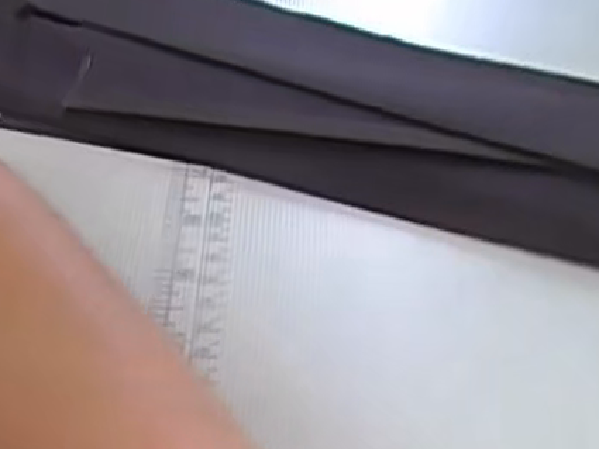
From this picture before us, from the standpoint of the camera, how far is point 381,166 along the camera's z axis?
1.153 feet

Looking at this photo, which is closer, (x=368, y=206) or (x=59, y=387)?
(x=59, y=387)

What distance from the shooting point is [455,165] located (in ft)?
1.146

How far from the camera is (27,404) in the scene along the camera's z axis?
0.706ft

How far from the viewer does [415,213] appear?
1.097 feet

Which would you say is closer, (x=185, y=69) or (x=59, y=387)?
(x=59, y=387)

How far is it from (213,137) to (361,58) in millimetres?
87

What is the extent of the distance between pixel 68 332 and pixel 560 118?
216mm

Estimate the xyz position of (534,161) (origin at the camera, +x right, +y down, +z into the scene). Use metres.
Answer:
(0.085, -0.023, 0.351)

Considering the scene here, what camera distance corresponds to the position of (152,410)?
21.1 centimetres

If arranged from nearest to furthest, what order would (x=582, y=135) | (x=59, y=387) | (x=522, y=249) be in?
(x=59, y=387) < (x=522, y=249) < (x=582, y=135)

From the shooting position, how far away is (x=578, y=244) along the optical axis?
325 mm

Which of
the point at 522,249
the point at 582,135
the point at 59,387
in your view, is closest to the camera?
the point at 59,387

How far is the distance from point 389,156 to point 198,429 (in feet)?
0.553

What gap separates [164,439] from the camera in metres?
0.204

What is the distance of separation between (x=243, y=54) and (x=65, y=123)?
76 mm

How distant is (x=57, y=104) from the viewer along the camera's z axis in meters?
0.366

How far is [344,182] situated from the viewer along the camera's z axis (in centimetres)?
34.2

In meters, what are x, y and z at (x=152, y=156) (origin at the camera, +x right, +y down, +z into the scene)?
(-0.051, -0.023, 0.347)

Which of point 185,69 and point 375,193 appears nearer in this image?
point 375,193

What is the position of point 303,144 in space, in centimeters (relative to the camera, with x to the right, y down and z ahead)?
(0.2, -2.9, 35.3)

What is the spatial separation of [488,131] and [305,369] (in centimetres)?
11.0

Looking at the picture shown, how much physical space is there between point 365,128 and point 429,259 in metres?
0.062
